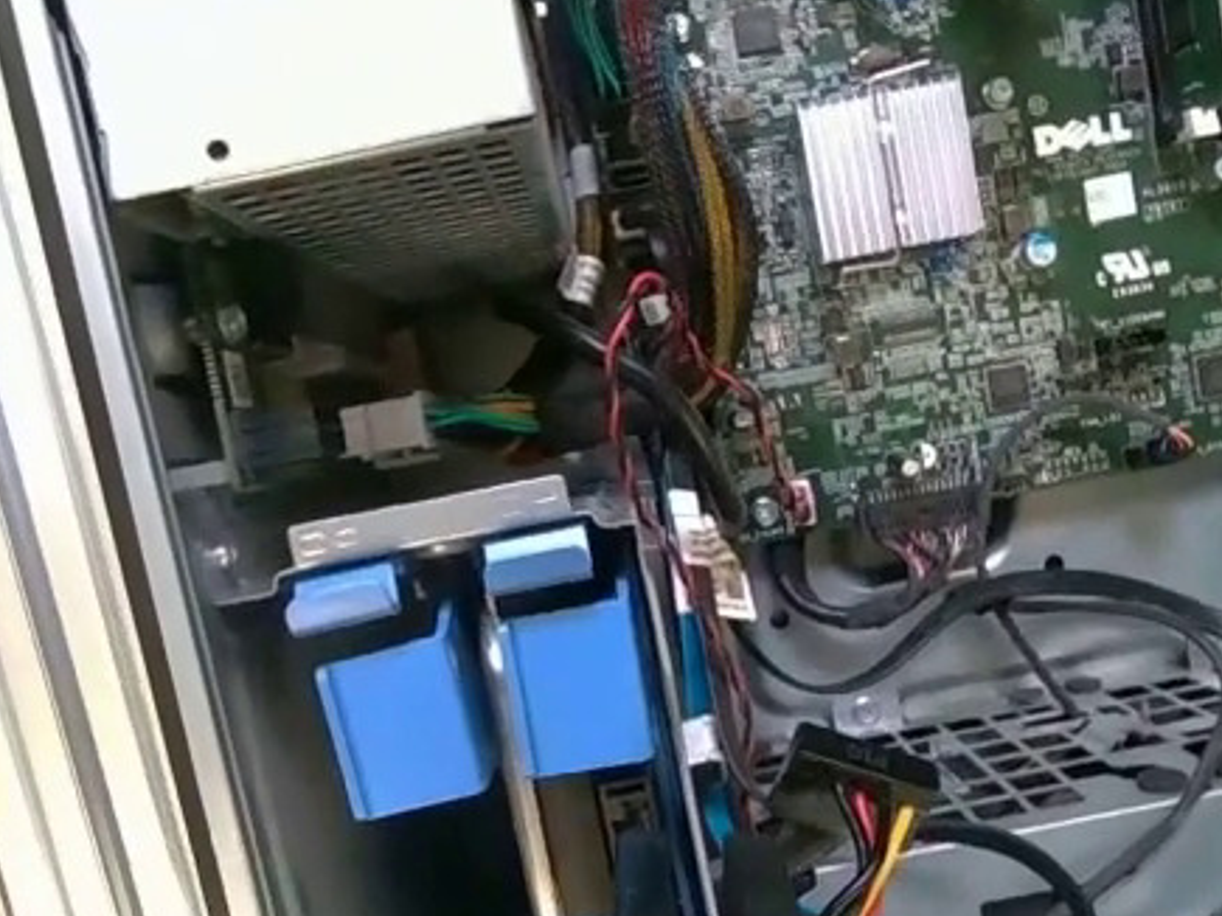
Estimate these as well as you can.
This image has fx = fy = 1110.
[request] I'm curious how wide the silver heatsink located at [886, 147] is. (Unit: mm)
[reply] Approx. 44 millimeters.
